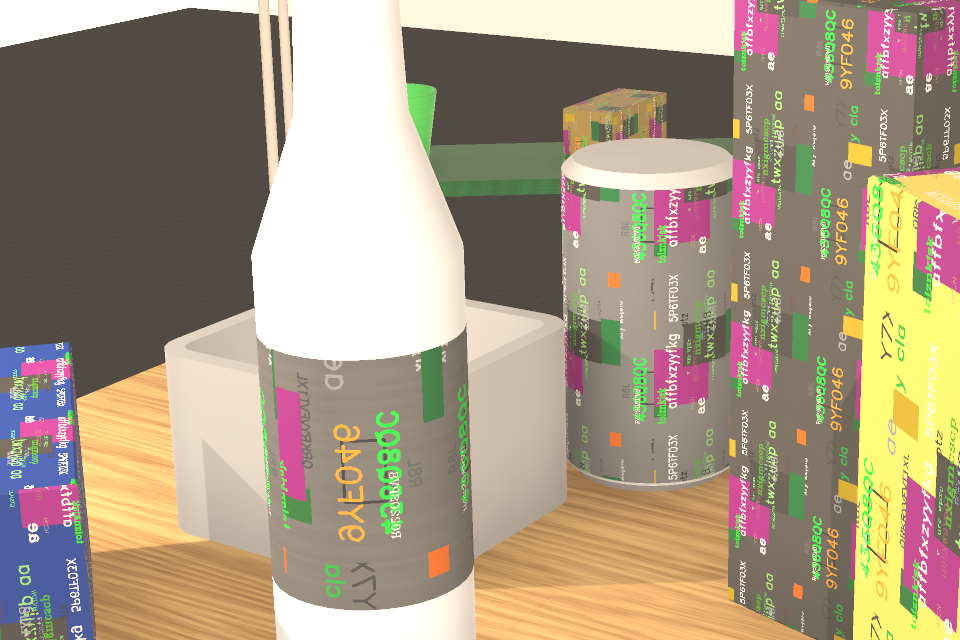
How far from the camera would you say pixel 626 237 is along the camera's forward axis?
708 mm

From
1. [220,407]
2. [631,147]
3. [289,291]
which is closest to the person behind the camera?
[289,291]

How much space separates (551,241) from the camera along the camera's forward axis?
371.4 centimetres

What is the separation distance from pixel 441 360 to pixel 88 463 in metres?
0.28

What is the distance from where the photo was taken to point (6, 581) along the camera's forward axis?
559 millimetres

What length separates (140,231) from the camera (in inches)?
152.23

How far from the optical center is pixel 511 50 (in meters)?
5.66

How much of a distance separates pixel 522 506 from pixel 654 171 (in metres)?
0.13

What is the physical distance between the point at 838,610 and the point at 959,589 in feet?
0.76

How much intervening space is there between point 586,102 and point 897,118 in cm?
174.3

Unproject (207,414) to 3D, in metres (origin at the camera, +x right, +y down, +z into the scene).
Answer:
(-0.095, 0.033, 0.693)

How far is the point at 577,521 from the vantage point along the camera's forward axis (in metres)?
0.72

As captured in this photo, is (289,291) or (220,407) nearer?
(289,291)

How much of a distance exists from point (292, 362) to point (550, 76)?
4774 millimetres

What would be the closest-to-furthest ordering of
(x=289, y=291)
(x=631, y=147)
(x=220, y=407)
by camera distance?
(x=289, y=291), (x=220, y=407), (x=631, y=147)

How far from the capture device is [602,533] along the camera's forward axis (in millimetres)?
706

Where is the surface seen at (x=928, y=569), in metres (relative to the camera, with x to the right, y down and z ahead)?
(0.090, 0.050, 0.397)

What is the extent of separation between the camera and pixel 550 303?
3344 millimetres

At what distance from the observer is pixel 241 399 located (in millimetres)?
681

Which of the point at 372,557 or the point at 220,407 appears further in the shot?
the point at 220,407

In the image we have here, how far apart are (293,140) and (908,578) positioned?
0.720 feet

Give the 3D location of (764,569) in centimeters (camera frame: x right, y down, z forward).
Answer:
(9.1, 8.0, 63.4)
